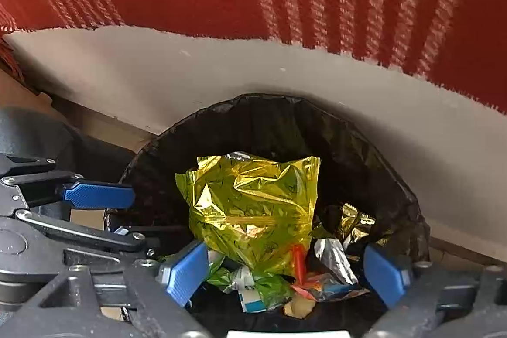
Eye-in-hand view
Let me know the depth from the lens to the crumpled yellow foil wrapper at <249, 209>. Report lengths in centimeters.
33.9 centimeters
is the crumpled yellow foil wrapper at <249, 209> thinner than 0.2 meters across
yep
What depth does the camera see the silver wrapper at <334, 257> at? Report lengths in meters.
0.348 meters
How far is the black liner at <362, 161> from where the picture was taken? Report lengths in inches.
11.4 inches
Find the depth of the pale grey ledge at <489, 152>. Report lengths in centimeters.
24.3 centimeters
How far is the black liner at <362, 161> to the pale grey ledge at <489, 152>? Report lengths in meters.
0.117 meters
